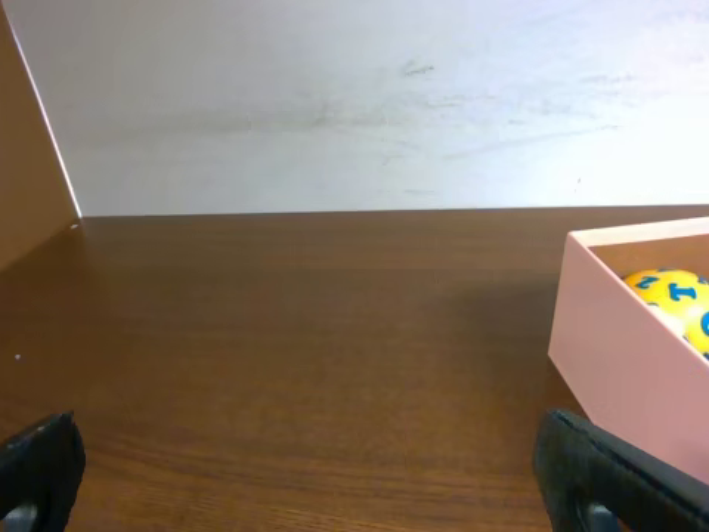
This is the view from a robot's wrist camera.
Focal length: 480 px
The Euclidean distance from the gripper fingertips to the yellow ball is 28.2cm.
